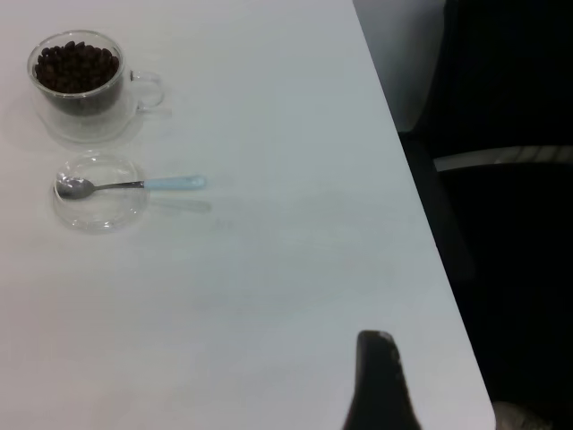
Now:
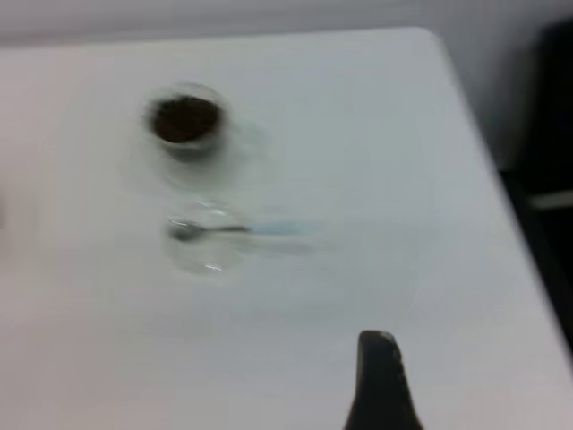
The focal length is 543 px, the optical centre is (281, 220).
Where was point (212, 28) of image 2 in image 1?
out of view
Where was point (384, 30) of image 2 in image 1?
out of view
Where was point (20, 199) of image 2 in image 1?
out of view
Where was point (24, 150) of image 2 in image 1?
out of view
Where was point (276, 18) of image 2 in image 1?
out of view
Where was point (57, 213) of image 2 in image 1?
out of view
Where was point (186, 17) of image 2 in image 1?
out of view
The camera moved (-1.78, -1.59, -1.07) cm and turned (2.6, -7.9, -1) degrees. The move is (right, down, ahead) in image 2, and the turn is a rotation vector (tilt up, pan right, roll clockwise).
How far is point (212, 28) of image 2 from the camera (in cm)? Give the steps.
Same point in image 1: out of view, so can't triangulate
Estimated depth ≈ 57.0 cm
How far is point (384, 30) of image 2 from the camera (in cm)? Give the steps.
Same point in image 1: out of view, so can't triangulate
Estimated depth ≈ 55.7 cm
